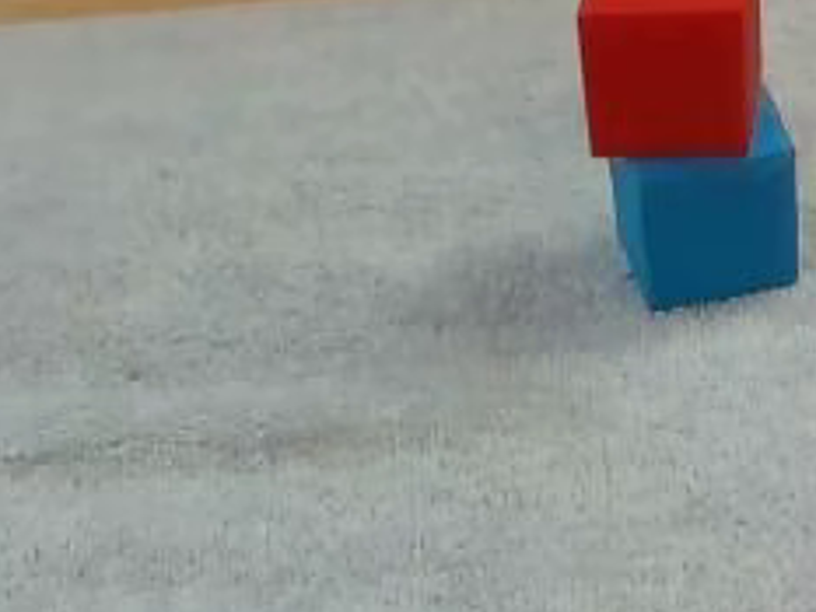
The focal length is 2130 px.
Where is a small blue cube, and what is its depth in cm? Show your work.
Pixel: (709, 225)
Endpoints: (617, 224), (797, 181)
Size in the image = √((797 - 617)² + (224 - 181)²) = 185 px
Actual size ≈ 4.8 cm
Distance = focal length × actual size / size in the image = 2130 × 4.8 / 185 = 55.3 cm
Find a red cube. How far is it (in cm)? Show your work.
Pixel: (670, 5)
Endpoints: (579, 43), (758, 43)
Size in the image = 758 - 579 = 179 px
Actual size ≈ 4.2 cm
Distance = focal length × actual size / size in the image = 2130 × 4.2 / 179 = 50.0 cm
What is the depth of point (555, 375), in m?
0.529
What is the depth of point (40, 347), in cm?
56.5
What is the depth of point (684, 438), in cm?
50.5
